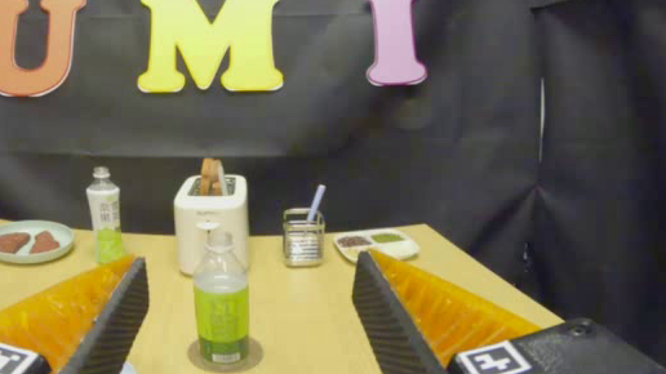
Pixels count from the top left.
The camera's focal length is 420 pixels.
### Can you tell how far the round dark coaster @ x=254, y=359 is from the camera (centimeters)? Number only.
48.7

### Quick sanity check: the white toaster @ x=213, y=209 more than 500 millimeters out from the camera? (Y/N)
Y.

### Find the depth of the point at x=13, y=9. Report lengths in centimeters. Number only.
70.9

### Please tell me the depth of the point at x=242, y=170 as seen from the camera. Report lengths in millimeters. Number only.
950

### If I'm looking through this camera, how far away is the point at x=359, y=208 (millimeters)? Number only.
1039

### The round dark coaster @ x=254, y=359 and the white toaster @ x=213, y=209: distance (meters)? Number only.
0.300

